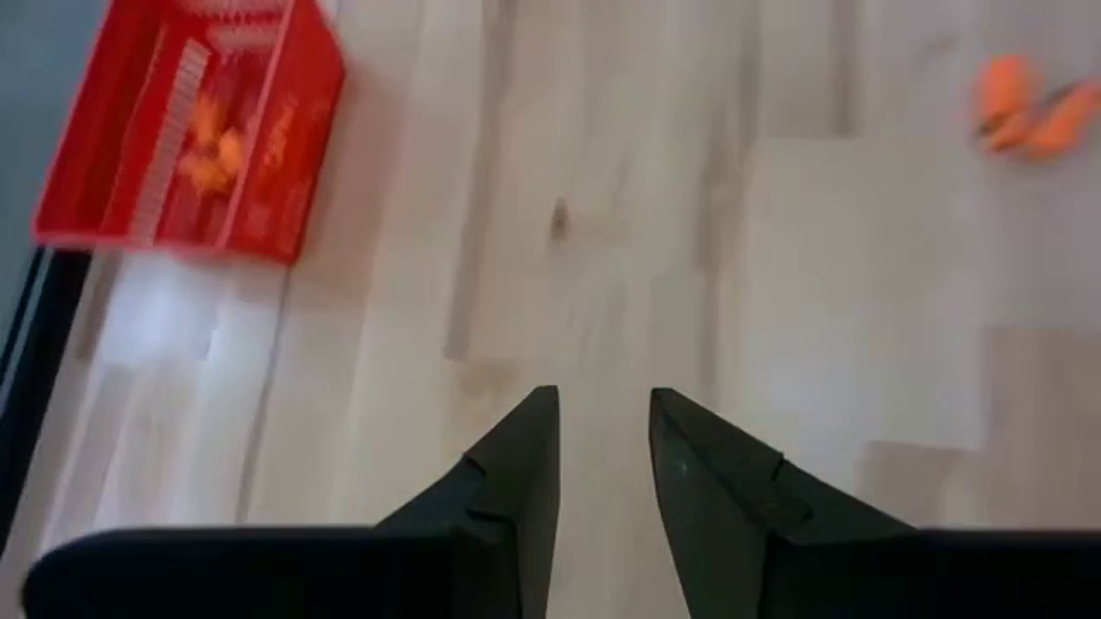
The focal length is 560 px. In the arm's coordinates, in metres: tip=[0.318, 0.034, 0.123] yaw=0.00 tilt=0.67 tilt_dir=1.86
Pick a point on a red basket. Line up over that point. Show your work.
Red basket: at (181, 49)
Spot straight below the gripper: (650, 446)
Offset right in the image ≈ -0.246 m
Offset up in the image ≈ 0.218 m
Image right, in the arm's axes = (cos(yaw), sin(yaw)) = (cos(0.00), sin(0.00)) = (1.000, 0.000)
Image up, in the arm's axes = (-sin(yaw), cos(yaw)) = (0.000, 1.000)
Move = offset right × image right + offset up × image up = -0.246 × (1.000, 0.000) + 0.218 × (0.000, 1.000) = (-0.246, 0.218) m
Target = tip + move = (0.318, 0.034) + (-0.246, 0.218) = (0.072, 0.252) m
Length of the move = √((-0.246)² + 0.218²) = 0.329 m
Lined up before moving (within 0.02 m)? 0.329 ≥ 0.02, so no
